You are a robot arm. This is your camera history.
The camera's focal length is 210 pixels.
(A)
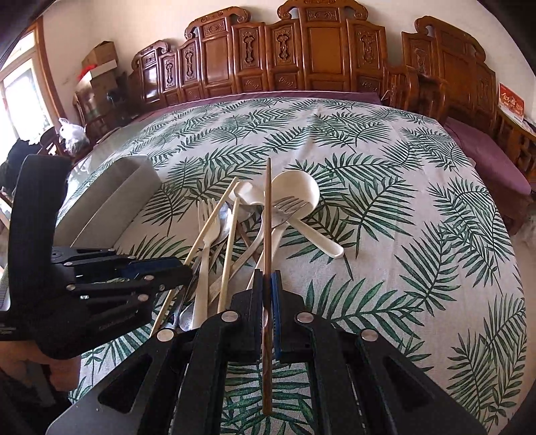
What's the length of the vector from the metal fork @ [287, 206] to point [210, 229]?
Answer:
8.4 centimetres
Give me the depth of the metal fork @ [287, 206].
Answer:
20.5 centimetres
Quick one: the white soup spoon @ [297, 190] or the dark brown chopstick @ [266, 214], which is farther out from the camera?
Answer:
The white soup spoon
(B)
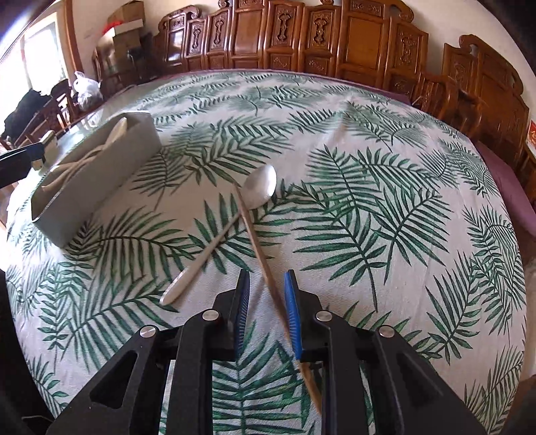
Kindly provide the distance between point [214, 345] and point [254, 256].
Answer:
8.4 centimetres
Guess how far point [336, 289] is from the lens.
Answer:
12.9 centimetres
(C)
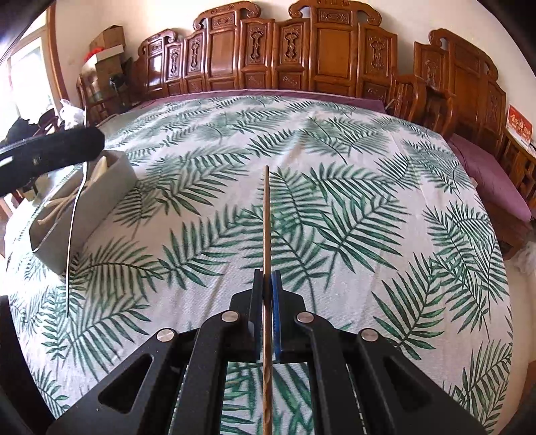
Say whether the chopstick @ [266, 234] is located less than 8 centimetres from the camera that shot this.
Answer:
No
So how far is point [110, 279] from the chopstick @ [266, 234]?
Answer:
17.2 centimetres
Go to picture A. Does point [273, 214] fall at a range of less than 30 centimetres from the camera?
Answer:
Yes
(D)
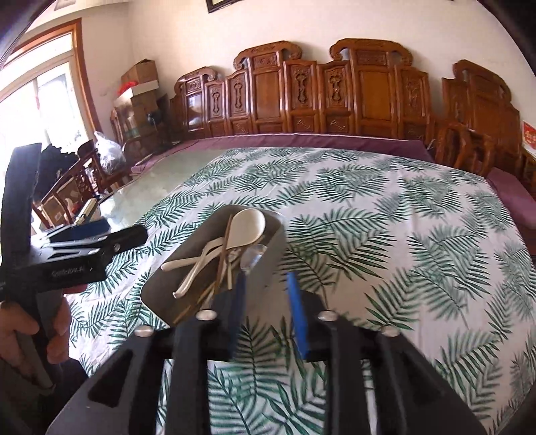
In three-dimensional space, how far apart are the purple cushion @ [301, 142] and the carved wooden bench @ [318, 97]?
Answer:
37.0 centimetres
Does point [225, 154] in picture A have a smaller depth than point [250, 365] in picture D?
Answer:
No
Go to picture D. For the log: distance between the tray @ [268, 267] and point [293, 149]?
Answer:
50.0 centimetres
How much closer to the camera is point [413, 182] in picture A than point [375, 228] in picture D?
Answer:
8.5 centimetres
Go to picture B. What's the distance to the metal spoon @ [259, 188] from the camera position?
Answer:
17.4 centimetres
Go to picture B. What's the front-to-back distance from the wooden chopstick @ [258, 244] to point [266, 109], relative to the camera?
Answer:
14.8 centimetres
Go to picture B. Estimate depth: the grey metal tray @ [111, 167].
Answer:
18.1 centimetres
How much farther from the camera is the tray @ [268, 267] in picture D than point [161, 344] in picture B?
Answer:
19.5 centimetres
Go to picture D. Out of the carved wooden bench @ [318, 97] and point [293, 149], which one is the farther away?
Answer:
The carved wooden bench @ [318, 97]
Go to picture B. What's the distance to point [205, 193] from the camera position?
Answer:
18.5 centimetres
